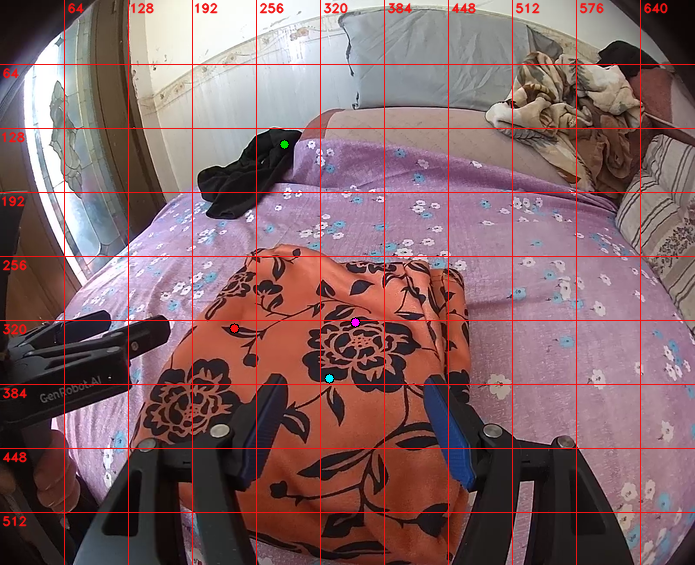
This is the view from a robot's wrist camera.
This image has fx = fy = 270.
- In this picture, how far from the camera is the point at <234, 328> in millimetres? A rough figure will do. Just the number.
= 202
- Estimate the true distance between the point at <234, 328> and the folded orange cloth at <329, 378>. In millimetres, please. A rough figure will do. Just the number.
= 95
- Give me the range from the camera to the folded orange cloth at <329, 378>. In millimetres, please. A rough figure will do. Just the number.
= 160
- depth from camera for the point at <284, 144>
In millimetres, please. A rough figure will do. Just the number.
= 623
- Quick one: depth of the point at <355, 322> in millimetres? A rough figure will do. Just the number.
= 201
